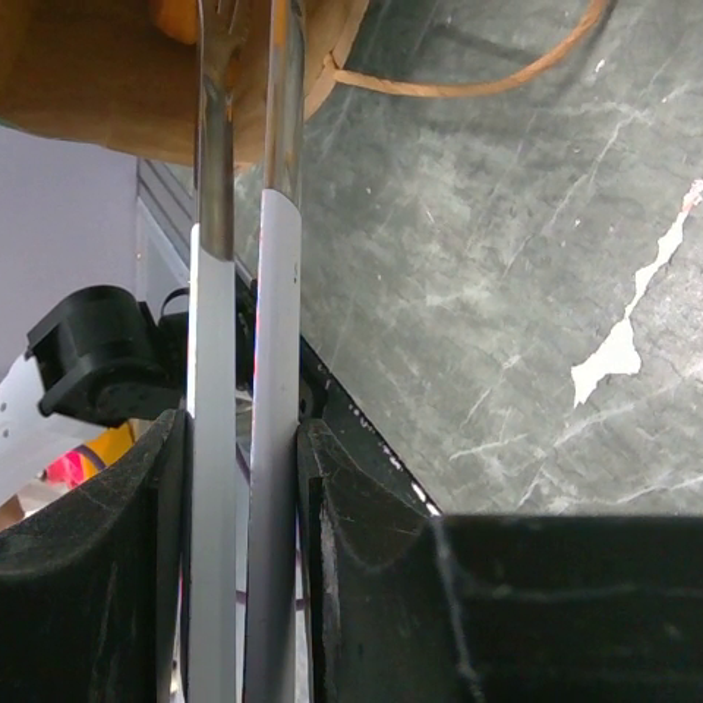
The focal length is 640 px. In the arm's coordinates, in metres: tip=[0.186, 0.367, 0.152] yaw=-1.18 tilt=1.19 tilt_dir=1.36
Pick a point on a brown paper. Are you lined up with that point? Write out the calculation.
Brown paper: pixel (66, 69)
Going straight down, the gripper lands at: (643, 346)
Error right in the image ≈ -0.200 m
Error up in the image ≈ 0.097 m
Image right, in the arm's axes = (cos(yaw), sin(yaw)) = (cos(-1.18), sin(-1.18)) = (0.381, -0.925)
Image up, in the arm's axes = (-sin(yaw), cos(yaw)) = (0.925, 0.381)
Move = error right · image right + error up · image up = -0.200 · (0.381, -0.925) + 0.097 · (0.925, 0.381) = (0.014, 0.222) m
New position = tip + move = (0.186, 0.367) + (0.014, 0.222) = (0.200, 0.589) m
Distance to move = √(0.014² + 0.222²) = 0.222 m
Lined up (within 0.02 m)? 0.222 ≥ 0.02, so no
